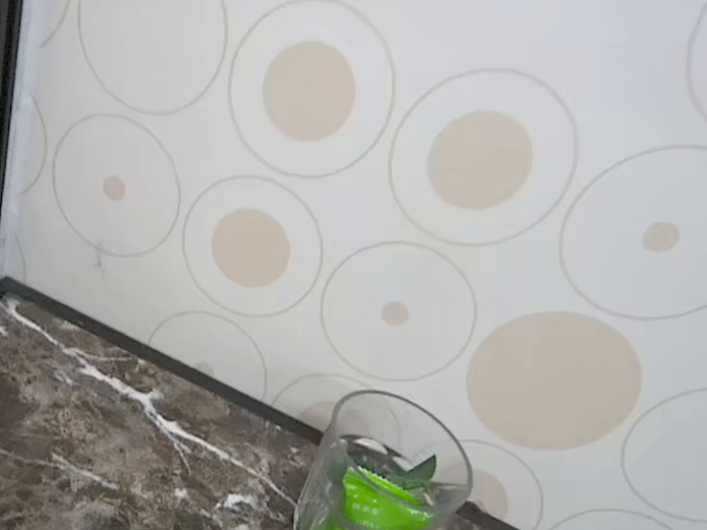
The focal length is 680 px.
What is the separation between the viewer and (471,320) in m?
0.507

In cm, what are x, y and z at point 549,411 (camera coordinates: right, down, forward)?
(13.0, 9.9, 52.9)

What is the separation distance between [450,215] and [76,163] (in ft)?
0.875

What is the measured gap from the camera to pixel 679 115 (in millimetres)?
440

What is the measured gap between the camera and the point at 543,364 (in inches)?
20.27

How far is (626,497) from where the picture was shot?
0.549 meters

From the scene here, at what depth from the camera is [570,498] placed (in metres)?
0.554

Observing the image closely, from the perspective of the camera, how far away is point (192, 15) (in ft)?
1.434

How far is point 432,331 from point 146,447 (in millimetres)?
215

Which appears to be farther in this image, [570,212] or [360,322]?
[360,322]

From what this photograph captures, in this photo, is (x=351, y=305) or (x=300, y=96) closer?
(x=300, y=96)

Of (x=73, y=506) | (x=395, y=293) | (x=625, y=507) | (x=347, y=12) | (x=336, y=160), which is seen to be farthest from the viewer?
(x=625, y=507)

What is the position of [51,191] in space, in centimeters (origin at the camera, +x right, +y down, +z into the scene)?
(-23.4, -5.5, 49.8)

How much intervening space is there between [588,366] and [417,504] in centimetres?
18.0

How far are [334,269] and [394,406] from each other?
0.110m

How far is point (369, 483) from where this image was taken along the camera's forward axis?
0.381 metres

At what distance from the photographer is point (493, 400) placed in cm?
52.9

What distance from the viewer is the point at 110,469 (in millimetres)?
404

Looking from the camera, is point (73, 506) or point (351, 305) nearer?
point (73, 506)

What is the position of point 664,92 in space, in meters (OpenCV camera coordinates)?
(0.157, -0.085, 0.436)

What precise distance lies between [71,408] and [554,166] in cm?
33.4

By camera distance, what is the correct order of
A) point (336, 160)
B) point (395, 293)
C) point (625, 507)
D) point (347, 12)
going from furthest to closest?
point (625, 507) → point (395, 293) → point (336, 160) → point (347, 12)

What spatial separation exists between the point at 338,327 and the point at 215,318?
0.311ft
